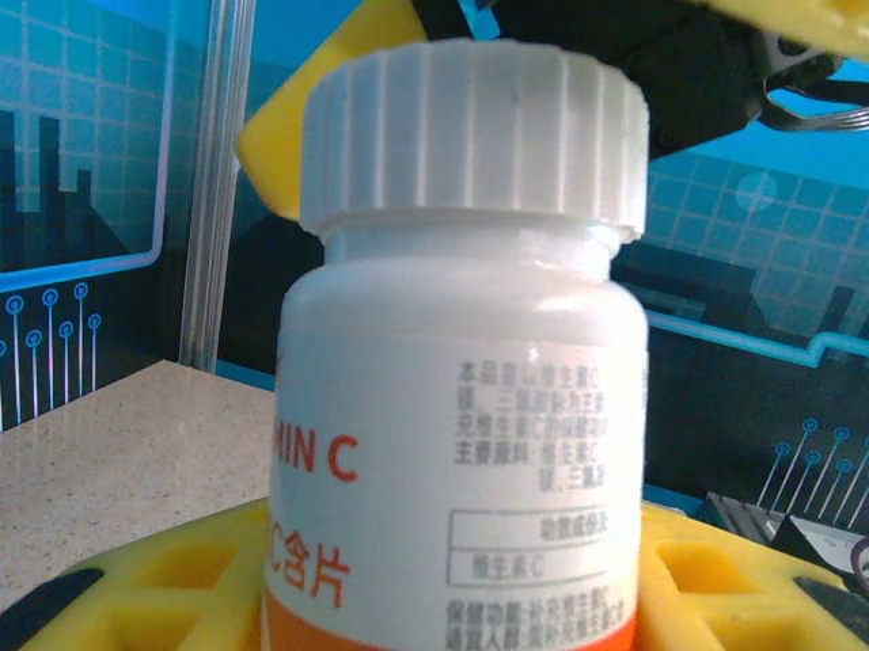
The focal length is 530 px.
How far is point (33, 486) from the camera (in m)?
0.44
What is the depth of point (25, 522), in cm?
40.7
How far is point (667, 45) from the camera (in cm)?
10.8
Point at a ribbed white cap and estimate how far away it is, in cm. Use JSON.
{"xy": [454, 125], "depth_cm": 5.3}
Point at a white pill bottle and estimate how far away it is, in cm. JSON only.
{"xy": [459, 423], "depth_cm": 5.1}
